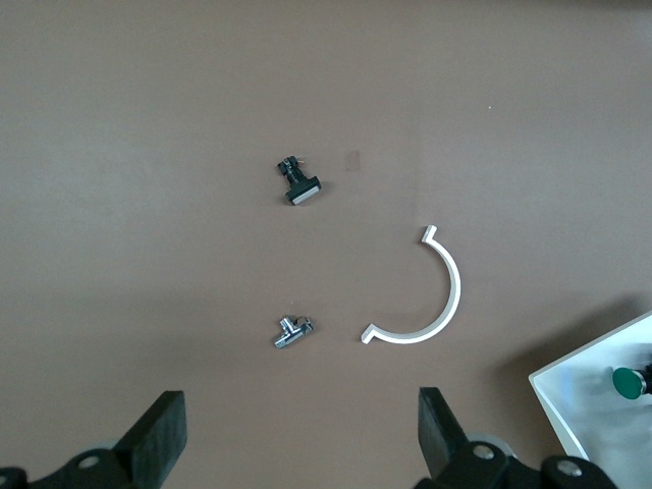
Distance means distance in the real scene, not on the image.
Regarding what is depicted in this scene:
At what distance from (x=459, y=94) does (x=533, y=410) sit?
48.1 cm

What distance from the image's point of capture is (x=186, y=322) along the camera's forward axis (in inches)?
22.82

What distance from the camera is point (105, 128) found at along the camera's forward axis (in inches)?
22.27

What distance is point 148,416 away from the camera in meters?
0.129

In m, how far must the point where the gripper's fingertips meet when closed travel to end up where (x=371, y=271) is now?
0.421

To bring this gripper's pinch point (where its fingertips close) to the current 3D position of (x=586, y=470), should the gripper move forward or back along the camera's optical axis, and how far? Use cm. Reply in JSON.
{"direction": "back", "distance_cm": 7.1}

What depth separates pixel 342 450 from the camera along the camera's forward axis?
1.936ft

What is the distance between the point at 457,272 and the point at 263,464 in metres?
0.406

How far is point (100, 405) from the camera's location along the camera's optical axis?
58.4 centimetres

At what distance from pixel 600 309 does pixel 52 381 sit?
0.823 m

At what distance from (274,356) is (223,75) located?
1.355ft

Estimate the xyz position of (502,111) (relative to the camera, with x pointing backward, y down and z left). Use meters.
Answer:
(-0.569, -0.199, -0.252)

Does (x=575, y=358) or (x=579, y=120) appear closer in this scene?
(x=575, y=358)

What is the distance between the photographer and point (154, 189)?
22.46 inches

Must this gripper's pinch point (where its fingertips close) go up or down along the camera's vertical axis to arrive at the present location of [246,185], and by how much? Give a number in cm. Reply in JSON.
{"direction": "up", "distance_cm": 15.3}

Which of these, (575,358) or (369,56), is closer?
(575,358)

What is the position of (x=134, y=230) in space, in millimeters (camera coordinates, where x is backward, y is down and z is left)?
(-573, -27, 283)

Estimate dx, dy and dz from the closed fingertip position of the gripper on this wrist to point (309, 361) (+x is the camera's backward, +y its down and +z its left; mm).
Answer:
(-419, 103, 19)

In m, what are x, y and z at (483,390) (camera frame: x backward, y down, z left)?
(-0.587, 0.212, -0.231)

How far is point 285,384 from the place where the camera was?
1.918 feet

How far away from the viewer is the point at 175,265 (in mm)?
576

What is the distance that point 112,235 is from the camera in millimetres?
573

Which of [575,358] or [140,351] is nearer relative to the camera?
[575,358]

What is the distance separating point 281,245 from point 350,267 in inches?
4.17

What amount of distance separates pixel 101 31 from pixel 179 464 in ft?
2.111
